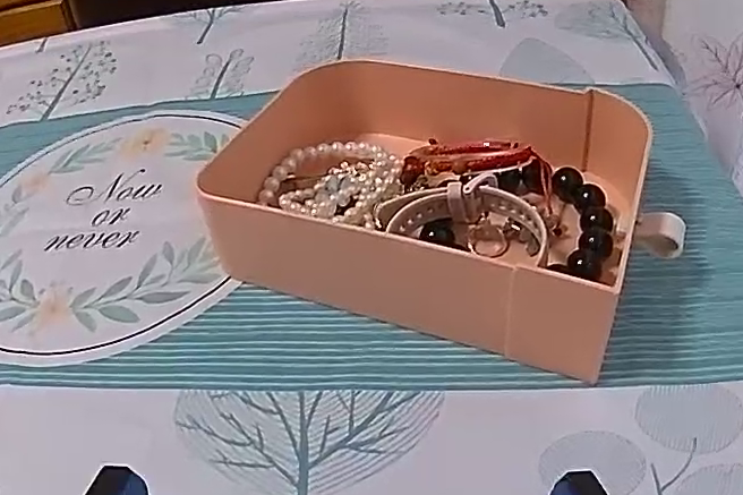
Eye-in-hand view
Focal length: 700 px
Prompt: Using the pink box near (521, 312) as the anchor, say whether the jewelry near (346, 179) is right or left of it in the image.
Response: left

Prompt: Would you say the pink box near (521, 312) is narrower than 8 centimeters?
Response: no

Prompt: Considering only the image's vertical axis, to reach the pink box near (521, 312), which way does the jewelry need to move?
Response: down

